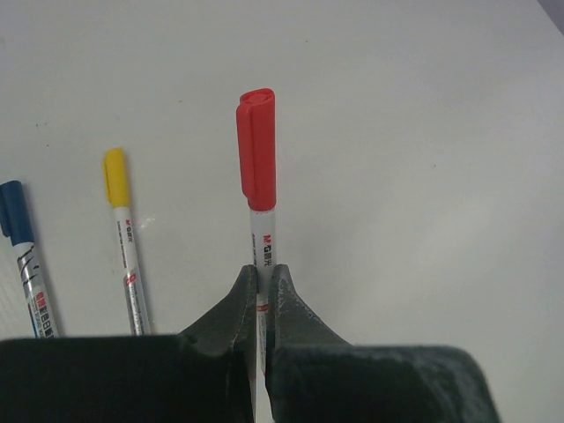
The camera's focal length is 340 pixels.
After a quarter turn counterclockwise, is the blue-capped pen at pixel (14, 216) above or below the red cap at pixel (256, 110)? below
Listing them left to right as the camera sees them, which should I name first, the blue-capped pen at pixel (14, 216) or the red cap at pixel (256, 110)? the blue-capped pen
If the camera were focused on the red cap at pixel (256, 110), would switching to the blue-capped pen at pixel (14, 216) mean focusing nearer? no
